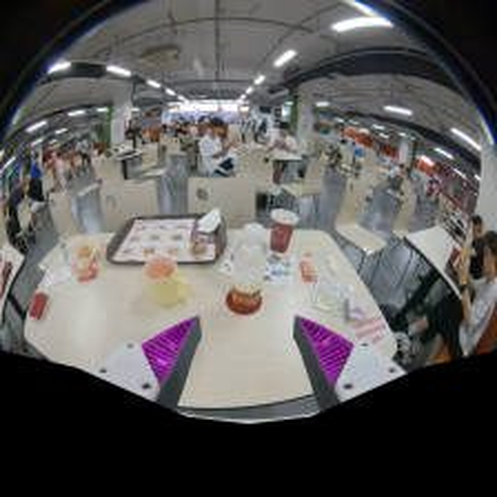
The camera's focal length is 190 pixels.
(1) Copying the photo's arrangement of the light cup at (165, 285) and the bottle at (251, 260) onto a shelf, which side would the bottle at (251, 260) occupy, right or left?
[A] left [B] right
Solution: B
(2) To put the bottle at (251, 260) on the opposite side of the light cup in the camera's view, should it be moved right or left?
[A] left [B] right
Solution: A
